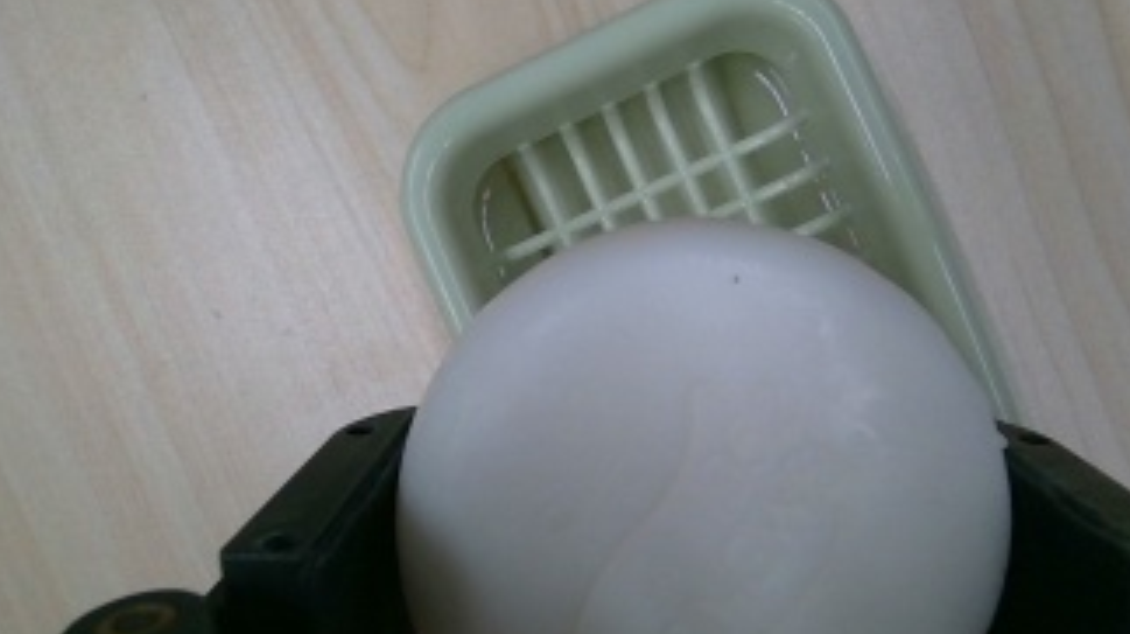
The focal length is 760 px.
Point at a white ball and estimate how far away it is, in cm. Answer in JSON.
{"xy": [704, 499], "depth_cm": 7.0}
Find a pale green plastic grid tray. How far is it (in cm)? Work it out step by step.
Pixel: (704, 110)
Opposite edges: (428, 125), (929, 202)
Span in pixels = sqrt((929 - 428)**2 + (202 - 125)**2) = 507 px
True span ~ 8.7 cm
Distance from the camera = focal length * true span / span in pixels = 760 * 8.7 / 507 = 13.0 cm
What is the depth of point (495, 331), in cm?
7.4
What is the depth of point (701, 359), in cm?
7.0
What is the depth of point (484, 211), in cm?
14.1
